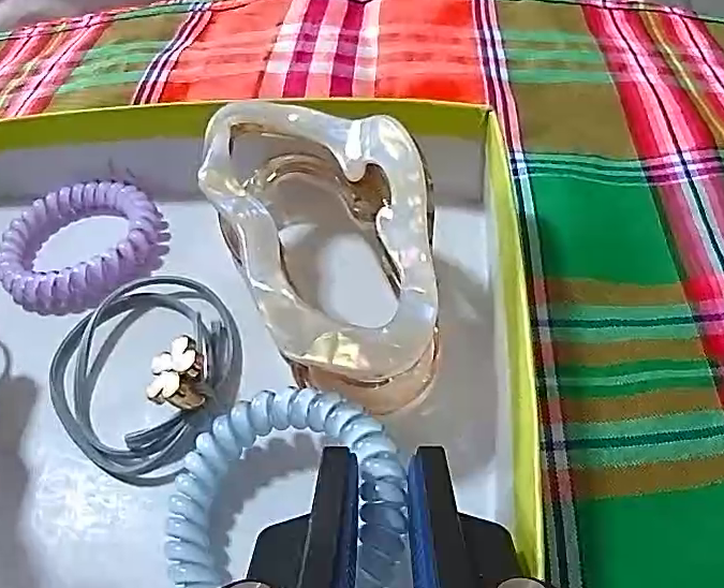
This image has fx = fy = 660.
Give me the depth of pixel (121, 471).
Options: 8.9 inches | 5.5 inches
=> 5.5 inches
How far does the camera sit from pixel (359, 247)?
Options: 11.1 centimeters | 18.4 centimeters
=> 18.4 centimeters
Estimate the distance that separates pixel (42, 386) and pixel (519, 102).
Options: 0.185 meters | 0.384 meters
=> 0.185 meters
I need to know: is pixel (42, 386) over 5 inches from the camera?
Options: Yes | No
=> Yes
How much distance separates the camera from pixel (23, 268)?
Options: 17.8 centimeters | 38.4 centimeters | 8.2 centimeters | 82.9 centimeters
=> 17.8 centimeters
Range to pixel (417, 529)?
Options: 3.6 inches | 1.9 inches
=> 3.6 inches
